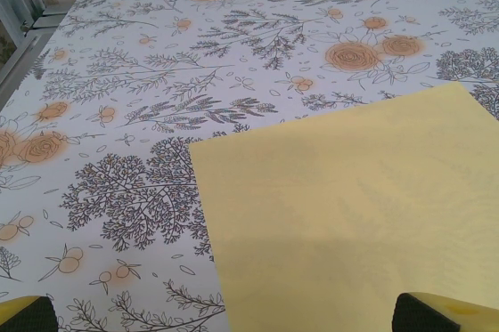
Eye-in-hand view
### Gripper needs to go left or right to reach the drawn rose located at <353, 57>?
Right

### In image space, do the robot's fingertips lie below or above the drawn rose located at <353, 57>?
Below

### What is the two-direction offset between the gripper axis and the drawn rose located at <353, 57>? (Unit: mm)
105 millimeters to the right, 42 millimeters up

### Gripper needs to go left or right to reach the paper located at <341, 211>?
Right

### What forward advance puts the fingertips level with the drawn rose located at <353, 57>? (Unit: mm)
Approx. 218 millimeters

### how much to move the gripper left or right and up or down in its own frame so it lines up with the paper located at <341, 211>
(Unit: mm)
65 millimeters to the right, 23 millimeters down

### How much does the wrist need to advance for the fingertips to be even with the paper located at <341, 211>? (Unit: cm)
Approx. 9.2 centimeters

